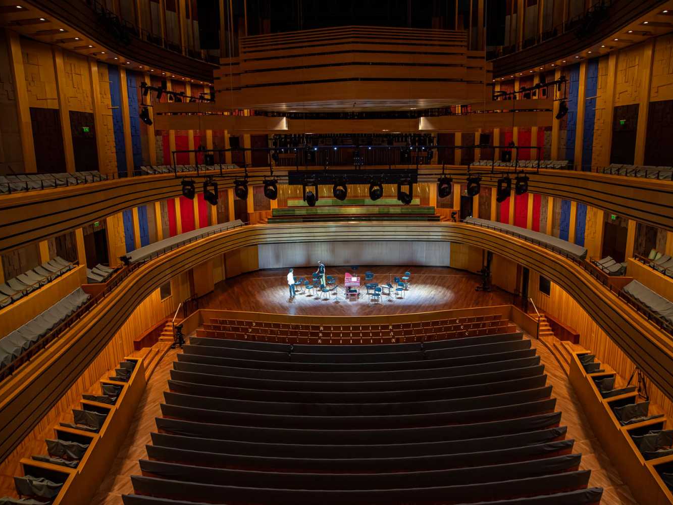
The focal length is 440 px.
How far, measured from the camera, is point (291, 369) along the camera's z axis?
33.5 feet

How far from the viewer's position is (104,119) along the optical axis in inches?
498

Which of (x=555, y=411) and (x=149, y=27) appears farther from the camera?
(x=149, y=27)

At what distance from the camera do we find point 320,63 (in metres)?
9.43

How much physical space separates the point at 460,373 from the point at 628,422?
128 inches

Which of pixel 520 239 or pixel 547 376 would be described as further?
pixel 520 239

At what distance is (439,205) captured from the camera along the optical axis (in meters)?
19.8

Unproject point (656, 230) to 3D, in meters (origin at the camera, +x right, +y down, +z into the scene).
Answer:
(7.47, -0.53, 10.06)

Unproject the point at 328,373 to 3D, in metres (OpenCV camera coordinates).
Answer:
(-0.17, 2.66, 9.69)

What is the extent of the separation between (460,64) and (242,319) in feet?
30.1

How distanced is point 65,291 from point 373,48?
8237 mm

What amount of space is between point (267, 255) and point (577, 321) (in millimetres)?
12177

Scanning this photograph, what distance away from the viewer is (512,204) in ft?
54.5

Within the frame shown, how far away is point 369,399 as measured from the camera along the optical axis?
8.97m

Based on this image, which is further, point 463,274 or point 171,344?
point 463,274

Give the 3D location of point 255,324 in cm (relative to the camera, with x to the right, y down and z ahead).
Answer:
(-238, 211, 1303)

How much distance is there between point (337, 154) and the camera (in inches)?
798

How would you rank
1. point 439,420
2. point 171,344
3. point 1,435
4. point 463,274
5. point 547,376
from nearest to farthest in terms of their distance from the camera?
point 1,435 → point 439,420 → point 547,376 → point 171,344 → point 463,274

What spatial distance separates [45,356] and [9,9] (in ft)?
21.3

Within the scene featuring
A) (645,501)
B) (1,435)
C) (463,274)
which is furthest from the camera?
(463,274)

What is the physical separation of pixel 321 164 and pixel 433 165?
5060 mm

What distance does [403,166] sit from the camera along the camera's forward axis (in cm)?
1892

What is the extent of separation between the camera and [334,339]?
38.2 ft
